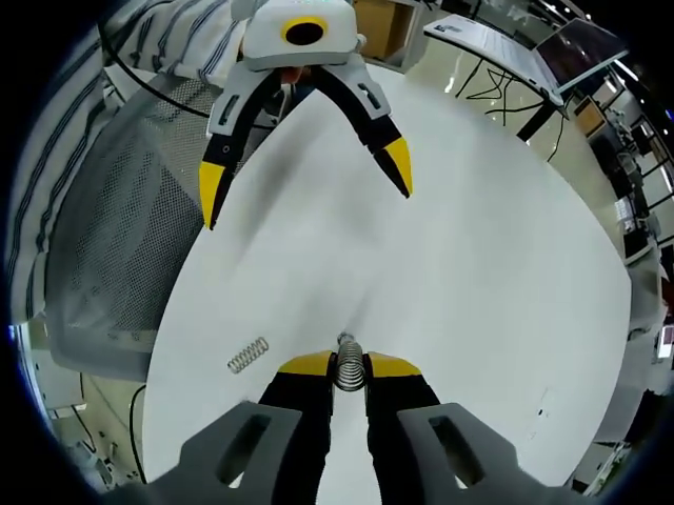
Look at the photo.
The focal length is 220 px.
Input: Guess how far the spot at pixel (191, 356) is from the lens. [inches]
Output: Estimated at 7.8 inches.
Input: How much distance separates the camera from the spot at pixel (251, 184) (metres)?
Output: Looks like 0.251 metres.
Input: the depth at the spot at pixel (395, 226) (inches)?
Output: Close to 9.7 inches.
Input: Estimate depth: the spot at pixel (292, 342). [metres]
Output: It's about 0.212 metres away.
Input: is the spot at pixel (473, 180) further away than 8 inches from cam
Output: yep
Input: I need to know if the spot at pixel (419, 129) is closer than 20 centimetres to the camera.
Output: nope
